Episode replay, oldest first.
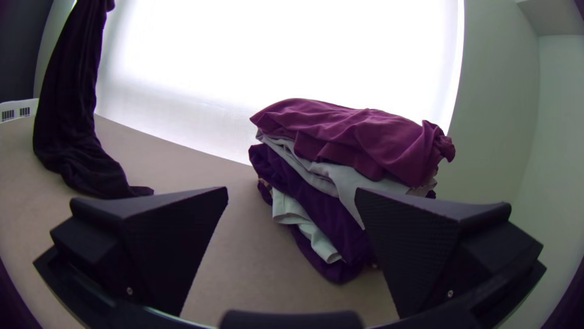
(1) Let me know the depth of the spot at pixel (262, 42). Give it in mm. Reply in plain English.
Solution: The camera sees the spot at pixel (262, 42) at a depth of 586 millimetres.
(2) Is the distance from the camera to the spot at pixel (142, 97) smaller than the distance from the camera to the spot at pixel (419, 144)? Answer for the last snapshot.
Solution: no
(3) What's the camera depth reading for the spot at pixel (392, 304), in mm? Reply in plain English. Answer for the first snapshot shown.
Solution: The spot at pixel (392, 304) lies at roughly 186 millimetres from the camera.
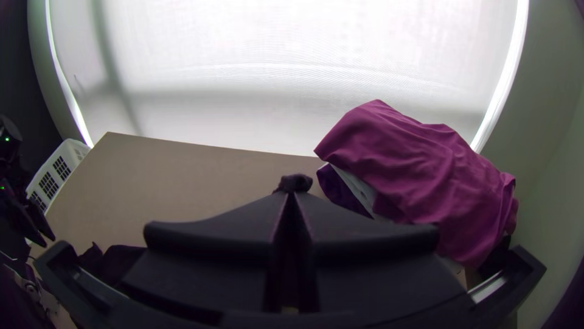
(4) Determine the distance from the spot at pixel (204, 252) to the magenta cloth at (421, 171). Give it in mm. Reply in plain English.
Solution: A straight line from the spot at pixel (204, 252) to the magenta cloth at (421, 171) would be 276 millimetres long.
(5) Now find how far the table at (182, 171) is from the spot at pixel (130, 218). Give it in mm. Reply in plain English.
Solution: The spot at pixel (130, 218) and the table at (182, 171) are 198 millimetres apart.
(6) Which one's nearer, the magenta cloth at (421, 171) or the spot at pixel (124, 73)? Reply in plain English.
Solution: Measured from the camera, the closer of the magenta cloth at (421, 171) and the spot at pixel (124, 73) is the magenta cloth at (421, 171).
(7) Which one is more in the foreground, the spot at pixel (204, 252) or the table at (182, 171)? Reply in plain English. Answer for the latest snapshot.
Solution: Of the spot at pixel (204, 252) and the table at (182, 171), the one in front from the camera's view is the spot at pixel (204, 252).
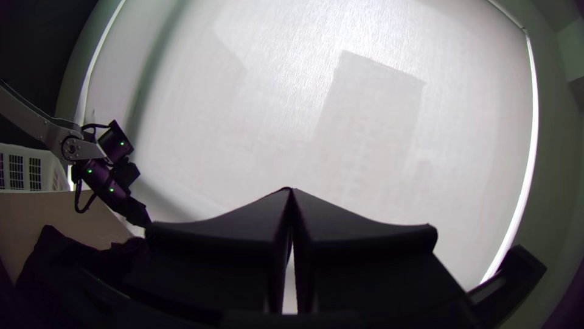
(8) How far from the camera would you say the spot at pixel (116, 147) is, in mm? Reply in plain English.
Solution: From where the picture was taken, the spot at pixel (116, 147) is about 267 millimetres away.
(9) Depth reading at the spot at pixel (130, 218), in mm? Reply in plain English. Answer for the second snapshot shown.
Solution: Seen from the camera, the spot at pixel (130, 218) lies at a depth of 364 millimetres.
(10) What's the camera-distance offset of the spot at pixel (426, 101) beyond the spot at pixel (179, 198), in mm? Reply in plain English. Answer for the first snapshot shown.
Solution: The distance from the camera to the spot at pixel (426, 101) minus the distance to the spot at pixel (179, 198) comes out to 560 millimetres.
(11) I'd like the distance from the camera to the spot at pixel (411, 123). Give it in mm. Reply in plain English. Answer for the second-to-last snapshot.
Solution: The spot at pixel (411, 123) is at a depth of 296 millimetres.
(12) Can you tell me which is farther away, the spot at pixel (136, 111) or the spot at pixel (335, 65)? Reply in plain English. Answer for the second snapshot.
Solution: Between the spot at pixel (136, 111) and the spot at pixel (335, 65), the greater distance from the camera belongs to the spot at pixel (136, 111).
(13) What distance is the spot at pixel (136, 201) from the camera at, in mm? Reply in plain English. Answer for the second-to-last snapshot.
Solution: From where the picture was taken, the spot at pixel (136, 201) is about 404 millimetres away.
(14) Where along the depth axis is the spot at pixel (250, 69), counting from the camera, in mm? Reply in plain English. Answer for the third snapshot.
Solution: The distance between the lens and the spot at pixel (250, 69) is 515 millimetres.
